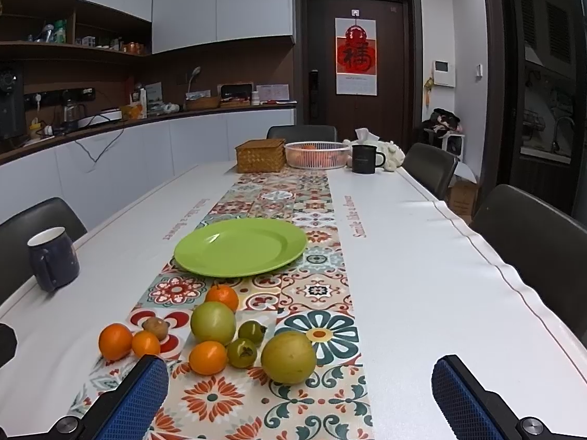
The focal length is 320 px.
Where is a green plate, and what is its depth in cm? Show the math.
Location: (242, 247)
Endpoints: (174, 254), (306, 241)
Size in the image = sqrt((306 - 174)**2 + (254 - 241)**2) = 133 px
Physical size ~ 21.7 cm
Depth = focal length * physical size / size in the image = 320 * 21.7 / 133 = 52.2 cm
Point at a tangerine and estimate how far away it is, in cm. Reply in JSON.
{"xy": [207, 359], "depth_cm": 28.2}
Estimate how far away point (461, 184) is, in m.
1.975
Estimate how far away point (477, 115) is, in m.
1.770
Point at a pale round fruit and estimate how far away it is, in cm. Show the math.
Location: (288, 357)
Endpoints: (276, 334), (300, 382)
Size in the image = sqrt((300 - 276)**2 + (382 - 334)**2) = 54 px
Physical size ~ 4.8 cm
Depth = focal length * physical size / size in the image = 320 * 4.8 / 54 = 28.4 cm
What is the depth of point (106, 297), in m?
0.413
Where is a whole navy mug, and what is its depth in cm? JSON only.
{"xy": [54, 261], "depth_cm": 41.0}
